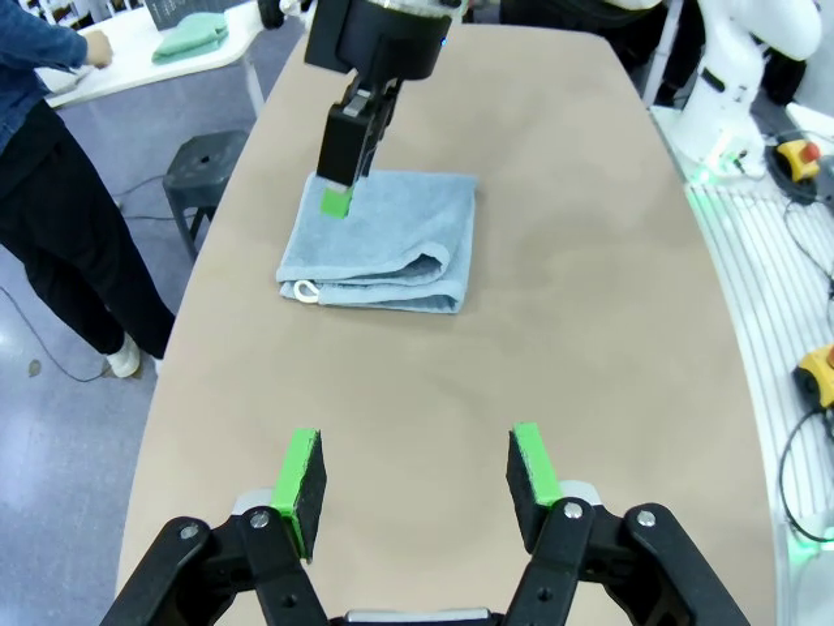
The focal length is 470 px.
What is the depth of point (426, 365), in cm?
42.5
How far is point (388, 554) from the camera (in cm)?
34.1
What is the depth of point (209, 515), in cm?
35.7
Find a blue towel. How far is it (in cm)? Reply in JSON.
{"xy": [398, 253], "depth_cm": 48.7}
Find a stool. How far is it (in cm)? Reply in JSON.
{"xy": [196, 181], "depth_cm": 127.2}
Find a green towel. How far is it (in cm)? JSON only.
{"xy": [201, 33], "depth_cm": 79.1}
